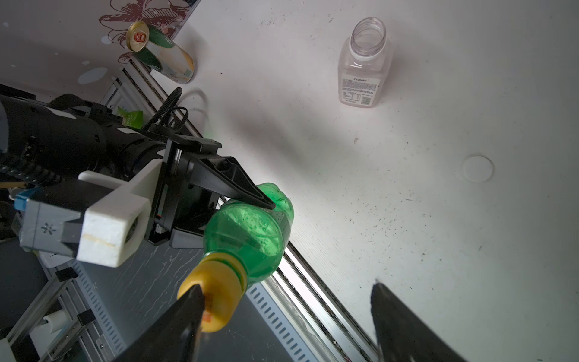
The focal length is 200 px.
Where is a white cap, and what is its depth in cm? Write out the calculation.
Pixel: (477, 168)
Endpoints: (477, 154), (477, 182)
Size in the image = 182 - 154 = 28 px
Real size: about 4.2 cm
Distance = focal length * real size / size in the image = 200 * 4.2 / 28 = 30.0 cm
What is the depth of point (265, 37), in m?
0.425
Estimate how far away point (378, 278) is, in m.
0.356
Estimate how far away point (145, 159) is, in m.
0.198
